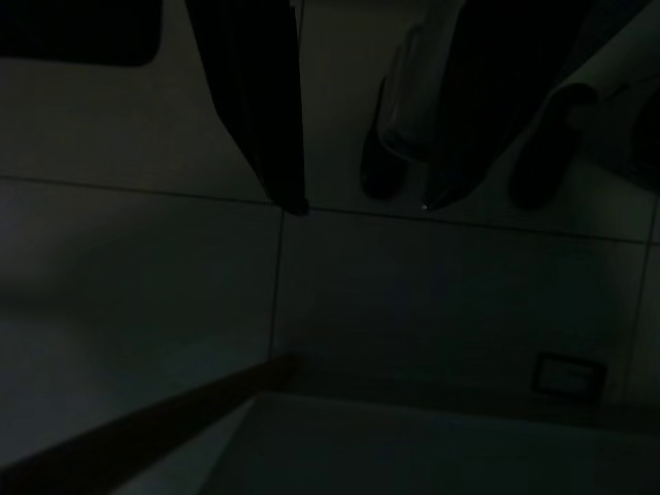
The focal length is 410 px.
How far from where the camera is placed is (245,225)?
2.185 ft

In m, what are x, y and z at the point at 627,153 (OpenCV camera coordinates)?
(0.237, -0.081, 0.319)

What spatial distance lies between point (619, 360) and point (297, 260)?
1.750 ft

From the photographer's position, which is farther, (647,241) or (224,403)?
(647,241)

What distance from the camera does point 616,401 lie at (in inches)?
25.06

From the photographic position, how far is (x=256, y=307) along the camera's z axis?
0.678 meters

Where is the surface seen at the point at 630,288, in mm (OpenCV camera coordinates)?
(470, 52, 627)

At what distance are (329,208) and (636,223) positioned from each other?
47.5 centimetres

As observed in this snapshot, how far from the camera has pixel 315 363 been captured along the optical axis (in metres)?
0.677

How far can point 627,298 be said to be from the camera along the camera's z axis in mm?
628

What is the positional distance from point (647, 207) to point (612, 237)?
6.7cm

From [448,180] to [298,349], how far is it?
0.615 m

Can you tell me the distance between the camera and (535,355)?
64.5 cm

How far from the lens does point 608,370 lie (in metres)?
0.636

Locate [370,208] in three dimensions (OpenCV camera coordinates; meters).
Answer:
(0.067, -0.074, 0.650)

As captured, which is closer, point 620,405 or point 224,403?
point 224,403

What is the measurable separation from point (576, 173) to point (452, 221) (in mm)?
201

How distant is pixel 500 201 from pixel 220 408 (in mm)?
498

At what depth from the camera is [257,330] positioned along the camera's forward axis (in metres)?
0.681

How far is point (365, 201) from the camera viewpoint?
0.651 meters
